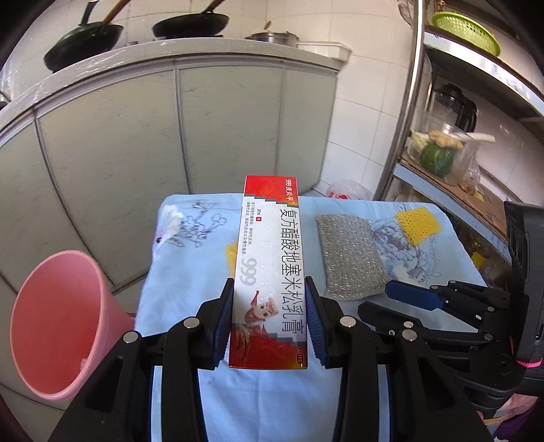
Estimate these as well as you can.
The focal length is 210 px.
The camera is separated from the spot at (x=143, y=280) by 695 millimetres.
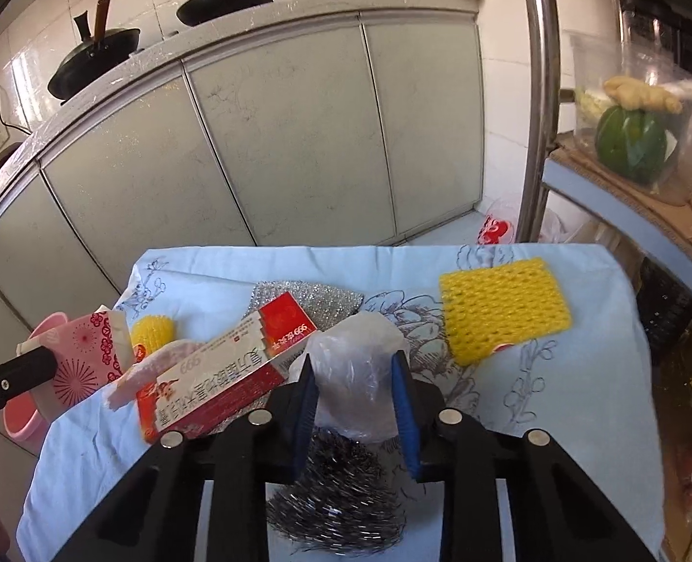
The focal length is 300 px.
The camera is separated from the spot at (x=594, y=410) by 117 millimetres.
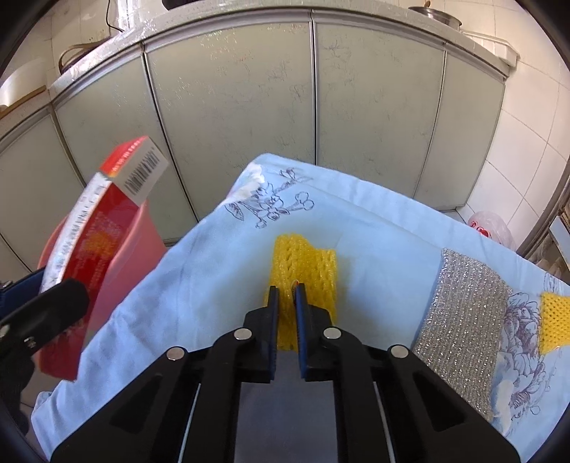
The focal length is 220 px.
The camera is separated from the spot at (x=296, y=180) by 217 millimetres.
